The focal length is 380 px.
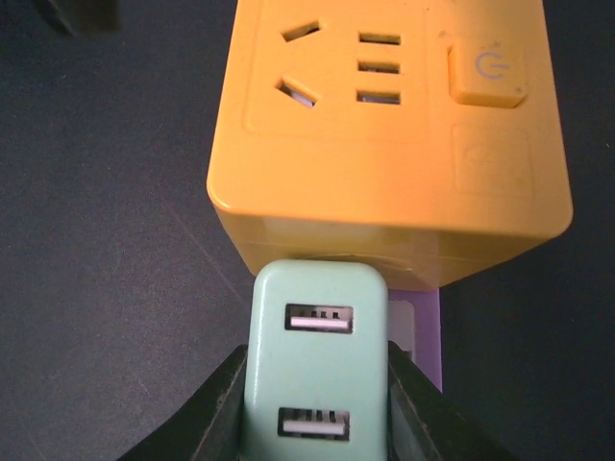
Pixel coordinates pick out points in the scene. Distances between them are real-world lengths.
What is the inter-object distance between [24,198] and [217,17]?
0.404 feet

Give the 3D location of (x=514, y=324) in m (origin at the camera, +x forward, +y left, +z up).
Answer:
(0.138, -0.078, -0.034)

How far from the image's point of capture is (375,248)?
0.069 meters

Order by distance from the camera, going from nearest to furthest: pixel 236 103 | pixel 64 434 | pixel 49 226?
pixel 236 103 → pixel 64 434 → pixel 49 226

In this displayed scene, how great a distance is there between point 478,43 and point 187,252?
0.123m

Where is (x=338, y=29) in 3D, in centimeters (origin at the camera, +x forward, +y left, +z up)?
(6.7, -0.6, 3.6)

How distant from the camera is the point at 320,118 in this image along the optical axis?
0.202 feet

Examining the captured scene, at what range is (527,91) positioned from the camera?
62 millimetres

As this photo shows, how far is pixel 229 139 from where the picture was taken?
0.199 feet

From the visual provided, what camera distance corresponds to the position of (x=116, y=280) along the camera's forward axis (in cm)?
14.9

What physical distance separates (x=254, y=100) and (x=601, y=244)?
0.151m

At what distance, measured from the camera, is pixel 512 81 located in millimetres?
63

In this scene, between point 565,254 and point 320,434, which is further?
point 565,254

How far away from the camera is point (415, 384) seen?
0.068 meters

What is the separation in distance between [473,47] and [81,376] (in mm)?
160

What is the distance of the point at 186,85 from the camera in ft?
0.572

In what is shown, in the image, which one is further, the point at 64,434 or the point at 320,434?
the point at 64,434

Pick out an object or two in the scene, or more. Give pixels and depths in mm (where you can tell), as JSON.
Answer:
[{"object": "purple strip", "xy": [421, 327]}, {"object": "orange cube", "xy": [384, 124], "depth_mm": 61}, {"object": "green plug", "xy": [319, 376], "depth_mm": 66}]
